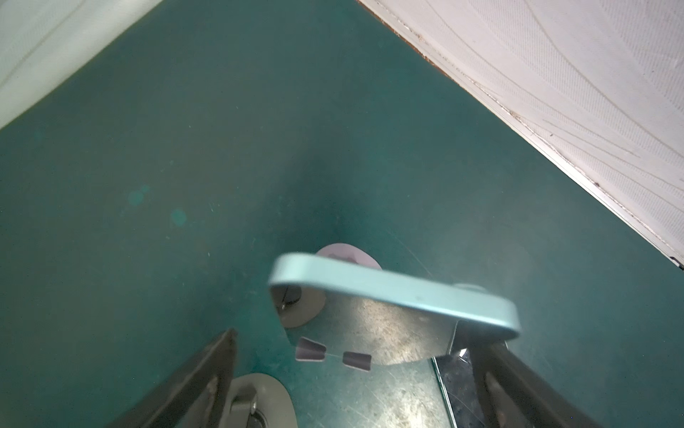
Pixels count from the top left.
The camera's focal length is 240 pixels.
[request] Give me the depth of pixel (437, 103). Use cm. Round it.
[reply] It's roughly 28 centimetres from the lens.
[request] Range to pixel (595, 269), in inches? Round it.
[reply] Its depth is about 10 inches.
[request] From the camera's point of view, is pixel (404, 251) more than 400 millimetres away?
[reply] No
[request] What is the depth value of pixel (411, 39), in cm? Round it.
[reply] It's roughly 29 centimetres from the lens.
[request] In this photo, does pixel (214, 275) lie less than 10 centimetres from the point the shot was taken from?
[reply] No
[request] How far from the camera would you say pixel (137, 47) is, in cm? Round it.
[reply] Somewhere near 26 centimetres.
